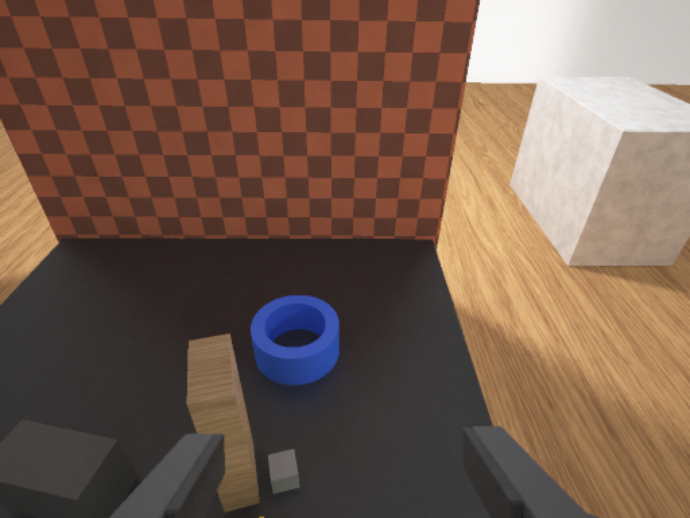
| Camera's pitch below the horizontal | 37° |
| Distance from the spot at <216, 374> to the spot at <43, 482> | 19 centimeters |
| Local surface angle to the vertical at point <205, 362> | 90° |
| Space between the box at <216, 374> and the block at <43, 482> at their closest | 8 centimeters |
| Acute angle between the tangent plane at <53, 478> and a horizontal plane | 0° |
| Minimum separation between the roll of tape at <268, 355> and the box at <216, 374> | 8 centimeters |
